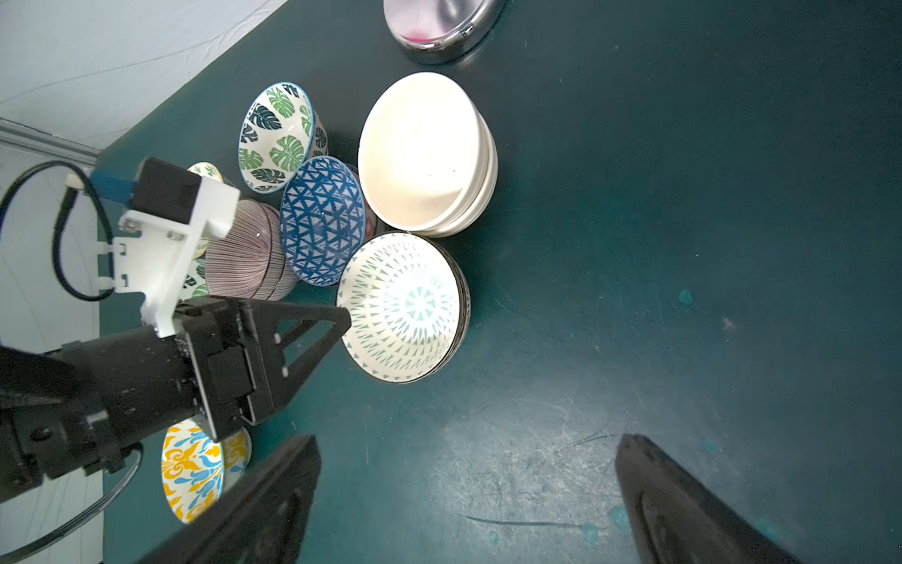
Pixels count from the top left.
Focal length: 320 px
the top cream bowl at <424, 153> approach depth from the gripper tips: 262 millimeters
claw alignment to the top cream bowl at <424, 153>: left by 34 millimeters, up by 50 millimeters
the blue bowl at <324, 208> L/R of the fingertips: left
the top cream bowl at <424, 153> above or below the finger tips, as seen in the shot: above
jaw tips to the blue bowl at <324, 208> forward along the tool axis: 290 millimeters
